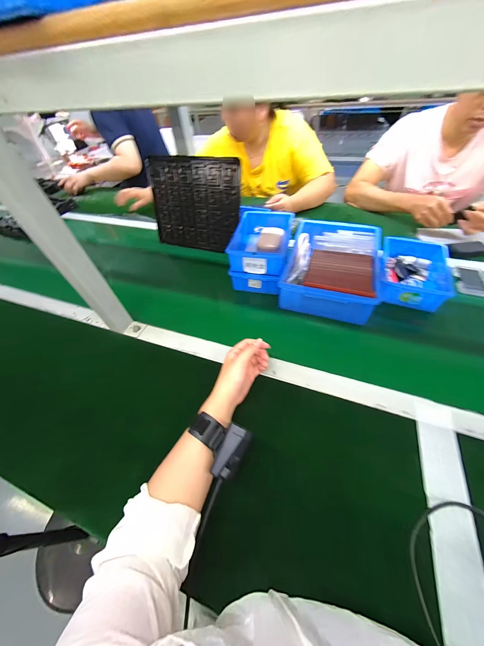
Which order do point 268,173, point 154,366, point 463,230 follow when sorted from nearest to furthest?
1. point 154,366
2. point 463,230
3. point 268,173

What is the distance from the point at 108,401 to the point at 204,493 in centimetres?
29.9

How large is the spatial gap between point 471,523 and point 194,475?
14.45 inches

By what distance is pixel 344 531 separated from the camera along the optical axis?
30.6 cm

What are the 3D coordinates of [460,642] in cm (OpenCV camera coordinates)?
(23.1, 33.8, 23.7)

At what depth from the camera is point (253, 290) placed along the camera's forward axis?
0.588 metres

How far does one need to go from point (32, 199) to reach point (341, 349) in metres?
0.854

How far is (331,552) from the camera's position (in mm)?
296

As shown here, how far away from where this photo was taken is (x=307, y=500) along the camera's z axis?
0.329m

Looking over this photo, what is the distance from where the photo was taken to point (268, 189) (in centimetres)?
96.3

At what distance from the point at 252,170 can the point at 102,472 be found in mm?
1129

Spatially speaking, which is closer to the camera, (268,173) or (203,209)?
(203,209)

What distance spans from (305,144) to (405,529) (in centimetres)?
110.9

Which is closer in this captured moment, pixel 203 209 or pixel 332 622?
pixel 332 622

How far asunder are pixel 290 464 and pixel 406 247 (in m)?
0.618

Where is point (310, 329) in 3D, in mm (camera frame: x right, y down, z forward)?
(248, 25, 816)

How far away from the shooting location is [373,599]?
26.7 centimetres

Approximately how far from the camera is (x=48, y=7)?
19.0 cm

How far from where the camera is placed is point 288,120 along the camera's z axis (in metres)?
0.823

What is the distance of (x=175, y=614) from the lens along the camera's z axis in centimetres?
22.7

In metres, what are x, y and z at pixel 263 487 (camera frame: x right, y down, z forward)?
(0.033, 0.244, 0.332)

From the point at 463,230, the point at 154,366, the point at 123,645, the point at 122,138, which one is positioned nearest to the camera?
the point at 123,645

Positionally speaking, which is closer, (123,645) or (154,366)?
(123,645)
